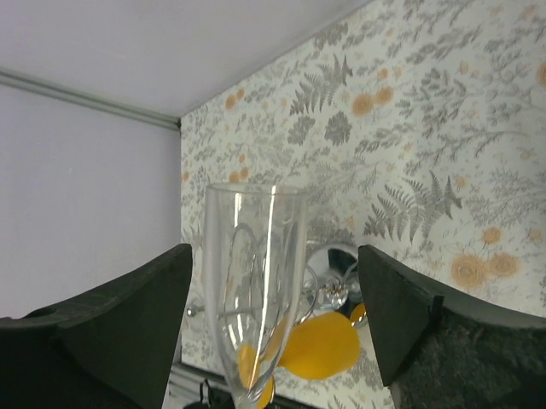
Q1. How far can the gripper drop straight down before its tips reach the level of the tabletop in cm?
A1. The drop is 39.6 cm.

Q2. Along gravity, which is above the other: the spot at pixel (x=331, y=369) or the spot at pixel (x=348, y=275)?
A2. The spot at pixel (x=331, y=369) is higher.

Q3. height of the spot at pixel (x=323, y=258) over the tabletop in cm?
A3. It's 2.0 cm up.

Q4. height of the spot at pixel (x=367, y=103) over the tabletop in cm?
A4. It's 0.0 cm up.

